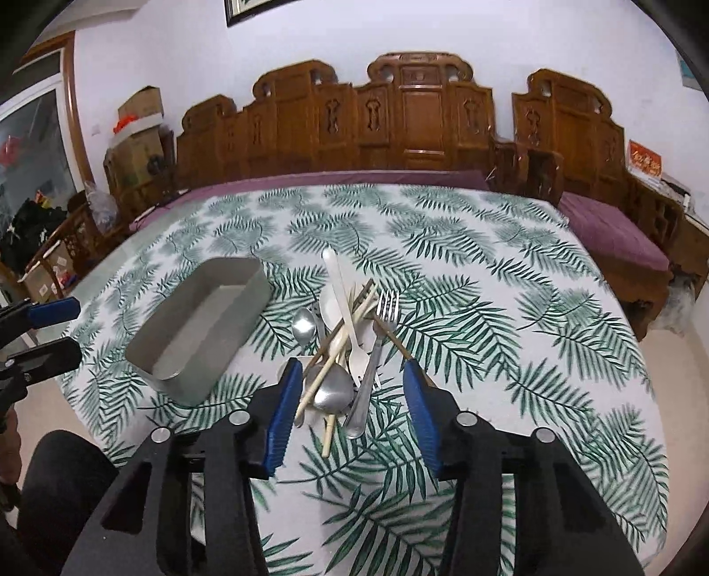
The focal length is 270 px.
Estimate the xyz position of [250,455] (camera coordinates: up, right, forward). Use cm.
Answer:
(-4.4, -2.9, 6.4)

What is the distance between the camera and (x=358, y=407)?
238 millimetres

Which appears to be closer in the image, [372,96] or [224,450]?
[224,450]

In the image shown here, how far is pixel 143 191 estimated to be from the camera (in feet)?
4.547

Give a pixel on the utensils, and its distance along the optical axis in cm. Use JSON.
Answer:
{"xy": [341, 350], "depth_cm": 27.5}

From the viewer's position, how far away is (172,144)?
156.2cm

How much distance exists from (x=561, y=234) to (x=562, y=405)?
42.0cm

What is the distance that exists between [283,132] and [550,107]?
1.445 m

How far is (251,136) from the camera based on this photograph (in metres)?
1.369

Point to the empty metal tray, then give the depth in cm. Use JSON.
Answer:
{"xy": [200, 328], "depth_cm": 33.8}

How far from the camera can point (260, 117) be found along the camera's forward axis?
129.8 cm

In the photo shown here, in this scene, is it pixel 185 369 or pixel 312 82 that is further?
pixel 312 82

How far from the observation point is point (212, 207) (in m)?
0.784

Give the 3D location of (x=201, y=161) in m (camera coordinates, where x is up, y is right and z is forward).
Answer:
(0.974, -1.066, 1.533)

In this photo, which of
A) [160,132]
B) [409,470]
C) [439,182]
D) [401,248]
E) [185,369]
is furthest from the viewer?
[160,132]

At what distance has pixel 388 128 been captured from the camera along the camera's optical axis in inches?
45.46

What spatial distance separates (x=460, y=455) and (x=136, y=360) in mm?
361

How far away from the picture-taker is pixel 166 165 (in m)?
1.498

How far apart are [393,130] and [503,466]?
1412 millimetres
